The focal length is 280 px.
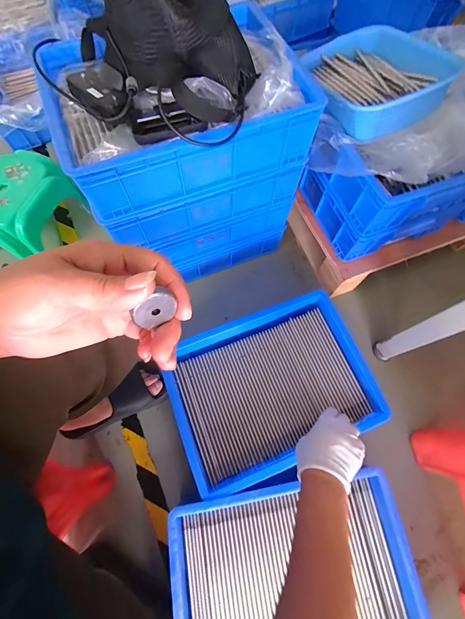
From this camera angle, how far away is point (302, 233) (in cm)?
76.9

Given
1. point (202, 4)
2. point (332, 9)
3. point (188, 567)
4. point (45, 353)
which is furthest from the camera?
point (332, 9)

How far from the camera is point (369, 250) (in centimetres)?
66.5

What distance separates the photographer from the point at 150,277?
0.159 meters

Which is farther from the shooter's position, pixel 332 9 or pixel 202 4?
pixel 332 9

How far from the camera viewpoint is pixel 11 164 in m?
0.690

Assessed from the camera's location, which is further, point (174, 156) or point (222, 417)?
point (222, 417)

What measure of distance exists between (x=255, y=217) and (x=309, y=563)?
0.584 meters

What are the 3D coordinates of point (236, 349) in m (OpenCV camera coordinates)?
(0.009, 0.092, 0.653)

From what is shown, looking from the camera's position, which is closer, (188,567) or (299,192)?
(188,567)

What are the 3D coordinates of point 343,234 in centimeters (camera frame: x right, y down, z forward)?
(25.0, -16.9, 63.6)

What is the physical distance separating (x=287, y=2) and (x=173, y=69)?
84.9 cm

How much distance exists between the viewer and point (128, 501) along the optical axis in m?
0.597

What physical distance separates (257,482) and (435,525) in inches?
15.85

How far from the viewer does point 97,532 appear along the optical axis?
566mm

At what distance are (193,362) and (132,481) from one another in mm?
285

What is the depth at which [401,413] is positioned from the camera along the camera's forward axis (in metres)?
0.765

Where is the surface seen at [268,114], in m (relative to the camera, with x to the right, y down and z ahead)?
(0.054, -0.286, 0.415)

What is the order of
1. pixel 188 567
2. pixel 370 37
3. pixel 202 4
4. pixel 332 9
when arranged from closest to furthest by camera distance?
pixel 202 4 → pixel 188 567 → pixel 370 37 → pixel 332 9

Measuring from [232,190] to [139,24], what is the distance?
0.248 meters

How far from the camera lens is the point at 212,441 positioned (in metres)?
0.589

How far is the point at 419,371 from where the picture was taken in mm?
785

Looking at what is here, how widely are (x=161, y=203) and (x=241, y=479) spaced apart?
20.50 inches
